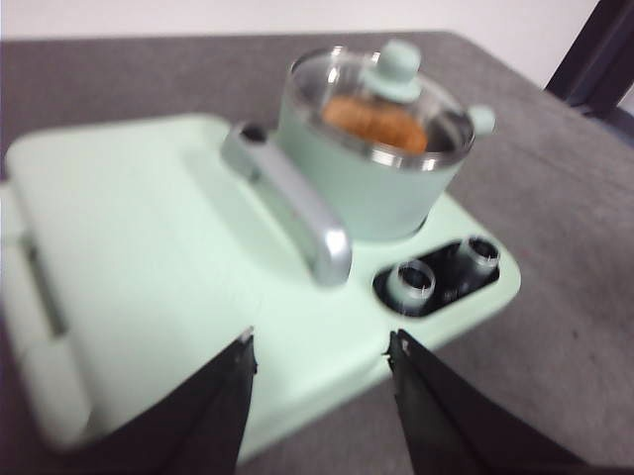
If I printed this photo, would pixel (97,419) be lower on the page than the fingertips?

yes

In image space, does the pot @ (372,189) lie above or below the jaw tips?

above

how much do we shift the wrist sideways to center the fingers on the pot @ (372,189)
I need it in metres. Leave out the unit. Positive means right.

0.03

